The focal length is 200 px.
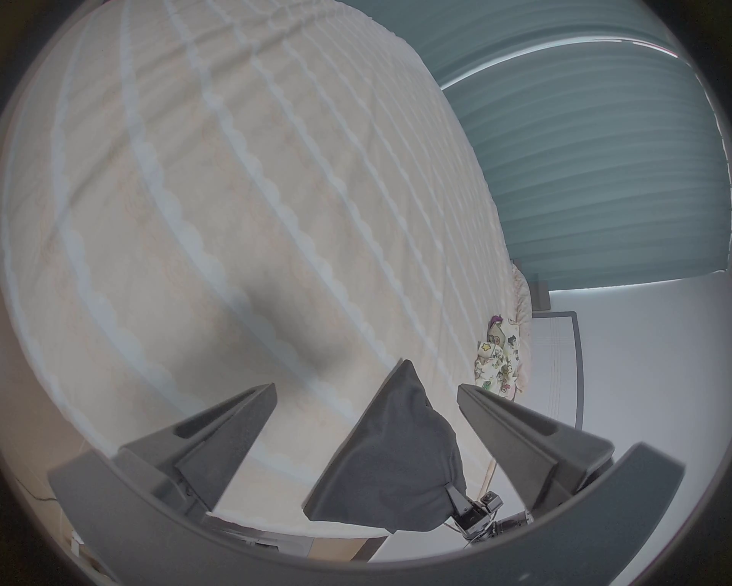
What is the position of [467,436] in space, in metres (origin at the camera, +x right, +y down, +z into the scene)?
(0.284, 0.397, 0.436)

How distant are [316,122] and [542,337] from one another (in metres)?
1.68

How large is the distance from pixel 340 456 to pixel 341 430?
0.100 ft

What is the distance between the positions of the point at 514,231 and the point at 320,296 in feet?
5.61

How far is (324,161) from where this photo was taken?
18.8 centimetres

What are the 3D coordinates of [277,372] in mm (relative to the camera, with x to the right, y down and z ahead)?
(-70, 63, 143)

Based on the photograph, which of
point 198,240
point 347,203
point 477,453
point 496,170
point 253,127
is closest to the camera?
point 198,240

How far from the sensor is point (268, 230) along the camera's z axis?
146 mm

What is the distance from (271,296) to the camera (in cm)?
14.6

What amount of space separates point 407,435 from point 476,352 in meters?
0.35

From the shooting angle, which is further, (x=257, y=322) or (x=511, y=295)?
(x=511, y=295)

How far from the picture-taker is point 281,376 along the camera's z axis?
0.476 ft

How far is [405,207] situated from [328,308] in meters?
0.20

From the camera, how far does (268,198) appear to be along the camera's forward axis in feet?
0.48

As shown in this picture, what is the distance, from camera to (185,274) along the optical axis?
0.10 metres

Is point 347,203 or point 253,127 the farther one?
point 347,203

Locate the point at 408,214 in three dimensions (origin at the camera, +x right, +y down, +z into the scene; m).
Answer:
(0.067, -0.123, 0.291)

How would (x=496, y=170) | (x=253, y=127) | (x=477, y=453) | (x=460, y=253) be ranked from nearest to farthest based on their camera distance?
(x=253, y=127) → (x=460, y=253) → (x=477, y=453) → (x=496, y=170)

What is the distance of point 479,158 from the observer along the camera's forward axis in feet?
3.58

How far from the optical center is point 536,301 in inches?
51.14

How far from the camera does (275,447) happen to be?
0.430ft

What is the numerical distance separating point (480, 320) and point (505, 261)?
651 mm

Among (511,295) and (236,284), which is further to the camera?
(511,295)
